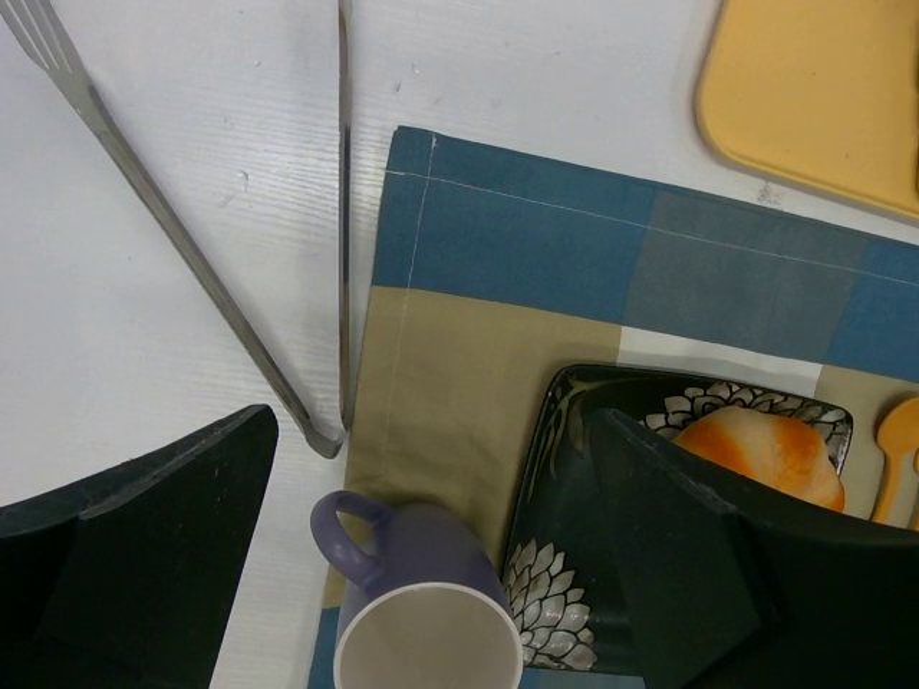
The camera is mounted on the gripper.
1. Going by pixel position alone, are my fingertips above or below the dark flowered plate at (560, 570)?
The fingertips appear above the dark flowered plate at (560, 570) in the photo.
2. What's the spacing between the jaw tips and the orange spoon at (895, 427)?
My estimate: 13.8 in.
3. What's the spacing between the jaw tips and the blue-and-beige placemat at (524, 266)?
My estimate: 7.0 in.
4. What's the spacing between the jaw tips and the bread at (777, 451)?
My estimate: 9.2 in.
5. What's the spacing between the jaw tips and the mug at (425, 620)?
My estimate: 8.2 in.
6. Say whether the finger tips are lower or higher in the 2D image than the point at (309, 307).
The finger tips are lower in the 2D image.
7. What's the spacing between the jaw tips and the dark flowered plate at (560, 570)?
My estimate: 9.3 in.
